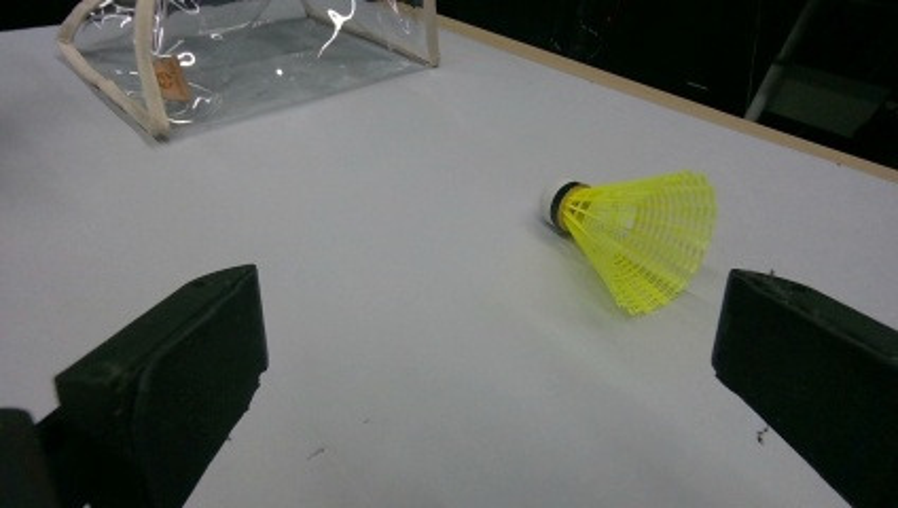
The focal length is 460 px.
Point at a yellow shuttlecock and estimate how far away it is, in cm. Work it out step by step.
Pixel: (638, 223)
Edges: (627, 183), (638, 312)
Apparent size = √((638 - 627)² + (312 - 183)²) = 129 px
Actual size ≈ 5.9 cm
Distance = focal length · actual size / apparent size = 460 · 5.9 / 129 = 21.0 cm
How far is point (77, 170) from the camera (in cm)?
26.8
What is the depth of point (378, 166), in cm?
29.2
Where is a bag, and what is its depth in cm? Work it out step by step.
Pixel: (198, 62)
Edges: (75, 68), (420, 68)
Apparent size = 420 - 75 = 345 px
Actual size ≈ 27.8 cm
Distance = focal length · actual size / apparent size = 460 · 27.8 / 345 = 37.1 cm
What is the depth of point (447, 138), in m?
0.325
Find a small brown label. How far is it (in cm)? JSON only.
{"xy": [166, 66], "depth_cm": 30.8}
